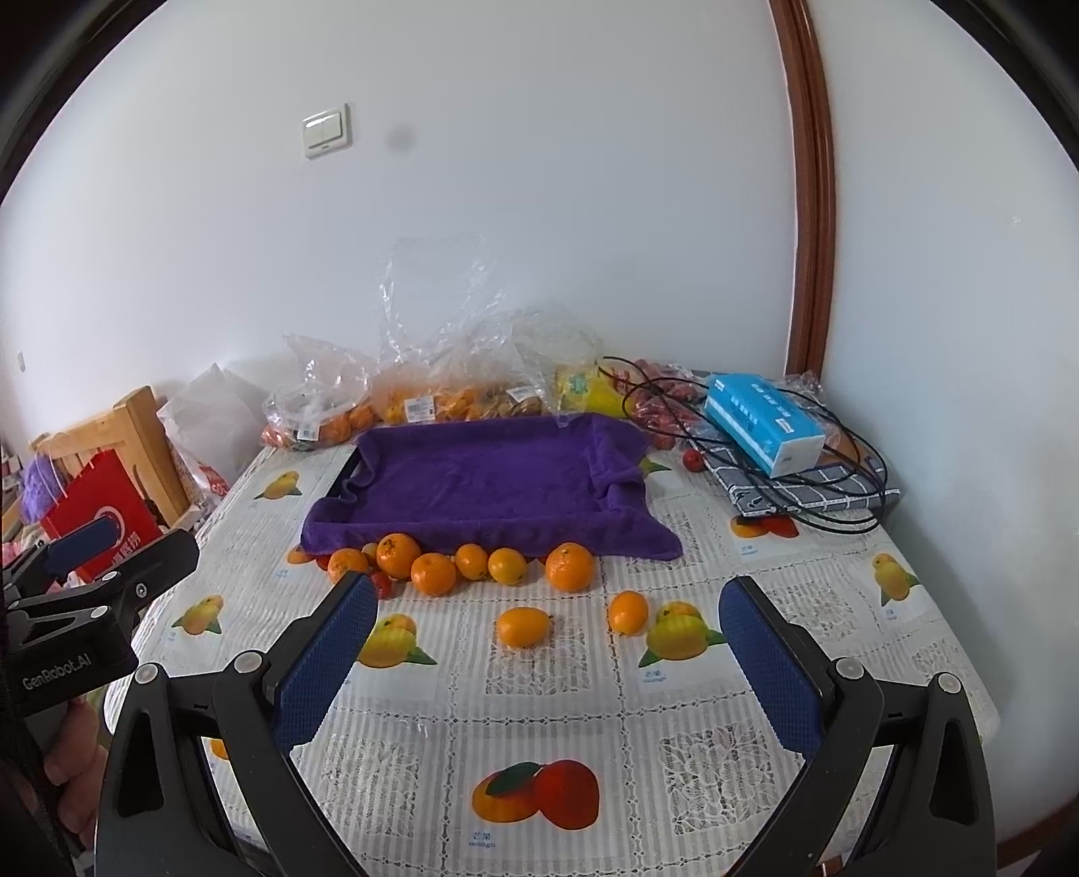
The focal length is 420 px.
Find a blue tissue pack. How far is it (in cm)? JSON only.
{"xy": [769, 428], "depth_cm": 42.5}
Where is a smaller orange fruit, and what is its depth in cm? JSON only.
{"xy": [432, 571], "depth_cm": 34.6}
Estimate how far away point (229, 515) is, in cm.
46.2
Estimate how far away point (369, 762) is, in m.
0.219
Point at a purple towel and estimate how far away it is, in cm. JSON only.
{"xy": [530, 485], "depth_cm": 48.1}
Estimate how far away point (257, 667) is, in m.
0.061
